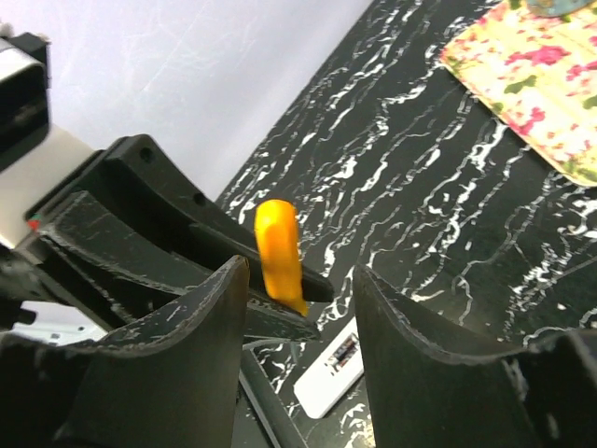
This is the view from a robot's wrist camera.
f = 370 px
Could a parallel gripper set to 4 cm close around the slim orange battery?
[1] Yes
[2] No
[1]

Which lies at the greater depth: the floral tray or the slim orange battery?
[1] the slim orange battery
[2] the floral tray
[2]

